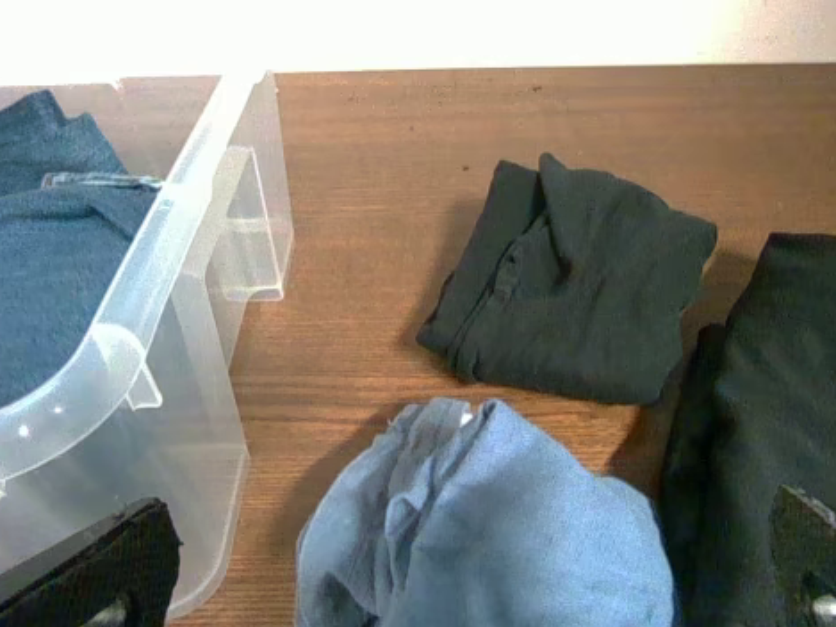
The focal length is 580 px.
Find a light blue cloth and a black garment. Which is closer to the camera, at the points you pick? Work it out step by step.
Light blue cloth: at (473, 542), depth ≈ 17.3 cm
Black garment: at (571, 285), depth ≈ 28.1 cm
Depths: 17.3 < 28.1
Closer to the camera: light blue cloth
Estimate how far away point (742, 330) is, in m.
0.268
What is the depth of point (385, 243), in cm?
37.4
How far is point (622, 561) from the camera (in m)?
0.172
